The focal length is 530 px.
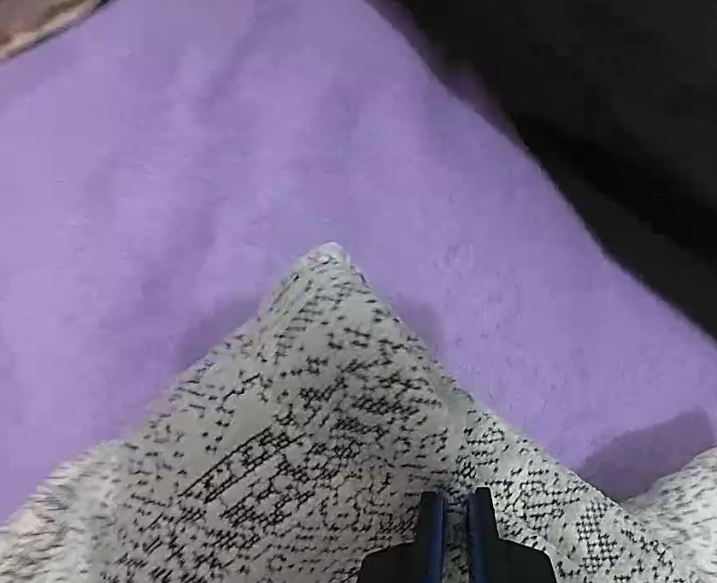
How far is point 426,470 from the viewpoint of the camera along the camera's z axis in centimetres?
12.7

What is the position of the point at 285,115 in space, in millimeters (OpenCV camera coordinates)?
(-43, -100, 289)

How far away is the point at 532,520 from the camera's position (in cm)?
11.7

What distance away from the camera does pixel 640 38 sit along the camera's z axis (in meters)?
0.224

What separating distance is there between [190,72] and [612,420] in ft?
0.972

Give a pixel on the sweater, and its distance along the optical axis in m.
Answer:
(289,478), 0.136 m

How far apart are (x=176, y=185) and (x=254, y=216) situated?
0.152 ft

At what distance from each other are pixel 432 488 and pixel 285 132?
21.9 centimetres

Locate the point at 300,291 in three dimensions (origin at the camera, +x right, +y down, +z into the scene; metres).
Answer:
(-0.017, 0.000, 0.159)

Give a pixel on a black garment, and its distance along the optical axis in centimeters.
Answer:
(631, 24), 22.4 centimeters

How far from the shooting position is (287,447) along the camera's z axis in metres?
0.141

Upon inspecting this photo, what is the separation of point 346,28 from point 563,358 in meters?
0.248

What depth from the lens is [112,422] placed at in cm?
20.7

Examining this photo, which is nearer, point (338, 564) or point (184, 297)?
point (338, 564)

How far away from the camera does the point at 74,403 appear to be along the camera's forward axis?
20.8 cm

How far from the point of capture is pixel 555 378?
0.241 m

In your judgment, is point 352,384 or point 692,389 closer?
point 352,384

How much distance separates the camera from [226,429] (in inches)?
5.69

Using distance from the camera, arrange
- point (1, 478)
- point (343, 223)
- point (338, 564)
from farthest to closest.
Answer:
1. point (343, 223)
2. point (1, 478)
3. point (338, 564)
